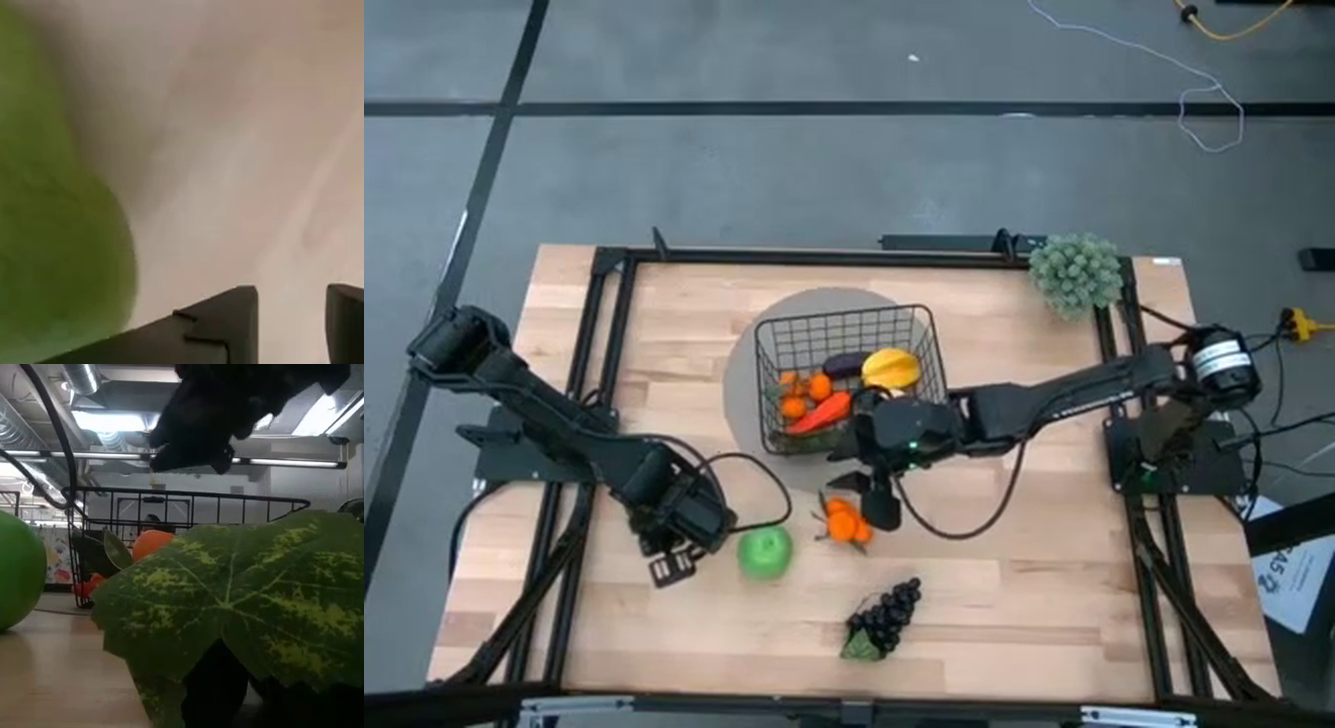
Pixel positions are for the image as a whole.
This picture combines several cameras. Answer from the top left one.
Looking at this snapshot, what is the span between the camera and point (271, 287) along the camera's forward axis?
0.173 m

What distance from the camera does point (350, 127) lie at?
0.458ft

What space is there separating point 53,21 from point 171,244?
73mm

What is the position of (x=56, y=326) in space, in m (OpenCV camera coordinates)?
(-0.024, 0.028, 0.101)

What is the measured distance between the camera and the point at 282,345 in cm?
19.0

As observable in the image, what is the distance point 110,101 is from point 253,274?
0.074m

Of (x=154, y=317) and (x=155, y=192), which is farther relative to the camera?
(x=154, y=317)

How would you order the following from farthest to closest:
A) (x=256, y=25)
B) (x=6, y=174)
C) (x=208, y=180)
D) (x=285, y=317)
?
(x=285, y=317) > (x=208, y=180) > (x=256, y=25) > (x=6, y=174)

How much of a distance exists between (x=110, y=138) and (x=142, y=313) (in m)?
0.069

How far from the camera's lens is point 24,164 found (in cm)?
10.5

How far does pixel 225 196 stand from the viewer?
0.153 m

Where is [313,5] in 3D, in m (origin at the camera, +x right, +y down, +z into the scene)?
(0.032, -0.042, 0.123)

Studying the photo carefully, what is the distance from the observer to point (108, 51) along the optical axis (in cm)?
13.1

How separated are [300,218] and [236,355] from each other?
94 millimetres

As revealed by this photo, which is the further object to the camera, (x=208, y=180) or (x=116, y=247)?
(x=208, y=180)

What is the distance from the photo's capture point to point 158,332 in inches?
2.78

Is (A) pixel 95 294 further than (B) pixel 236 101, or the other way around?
(B) pixel 236 101

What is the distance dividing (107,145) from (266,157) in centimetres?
4.4

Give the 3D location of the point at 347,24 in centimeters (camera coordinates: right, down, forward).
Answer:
(4.1, -3.8, 12.5)

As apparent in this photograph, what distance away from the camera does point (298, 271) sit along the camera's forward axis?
16.9 centimetres

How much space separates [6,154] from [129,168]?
48 millimetres

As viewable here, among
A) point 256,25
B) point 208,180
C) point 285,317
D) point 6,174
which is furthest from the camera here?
point 285,317

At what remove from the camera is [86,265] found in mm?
107
